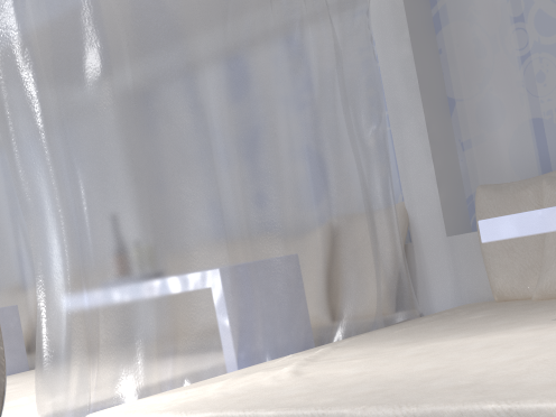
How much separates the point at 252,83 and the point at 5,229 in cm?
222

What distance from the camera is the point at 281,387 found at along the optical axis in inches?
105

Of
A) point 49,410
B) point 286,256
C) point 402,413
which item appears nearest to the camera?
point 402,413

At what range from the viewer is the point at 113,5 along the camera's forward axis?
135 inches

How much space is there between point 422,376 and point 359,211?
174 cm

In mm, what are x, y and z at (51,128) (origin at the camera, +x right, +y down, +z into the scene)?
(-701, -247, 3140)

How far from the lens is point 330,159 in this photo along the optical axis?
406 centimetres

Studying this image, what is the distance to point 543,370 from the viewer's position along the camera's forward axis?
2118mm

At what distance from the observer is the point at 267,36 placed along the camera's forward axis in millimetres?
3912

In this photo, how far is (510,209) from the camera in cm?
406

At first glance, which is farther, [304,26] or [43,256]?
[304,26]

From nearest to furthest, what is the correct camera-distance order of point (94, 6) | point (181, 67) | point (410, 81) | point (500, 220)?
point (500, 220) < point (94, 6) < point (181, 67) < point (410, 81)

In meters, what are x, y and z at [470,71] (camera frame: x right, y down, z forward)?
(0.87, -0.62, 4.46)

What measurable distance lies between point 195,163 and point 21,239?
2.29 m

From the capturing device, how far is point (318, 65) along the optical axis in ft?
13.4

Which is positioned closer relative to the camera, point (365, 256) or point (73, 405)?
point (73, 405)

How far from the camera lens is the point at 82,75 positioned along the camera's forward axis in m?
3.30

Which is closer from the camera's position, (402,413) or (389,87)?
(402,413)

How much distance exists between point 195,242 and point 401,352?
3.01 ft

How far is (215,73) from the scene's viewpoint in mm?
3745

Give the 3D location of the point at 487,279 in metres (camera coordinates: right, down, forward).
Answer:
(0.91, 0.31, 4.26)

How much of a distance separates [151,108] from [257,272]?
0.74 metres

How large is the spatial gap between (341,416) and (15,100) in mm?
1566
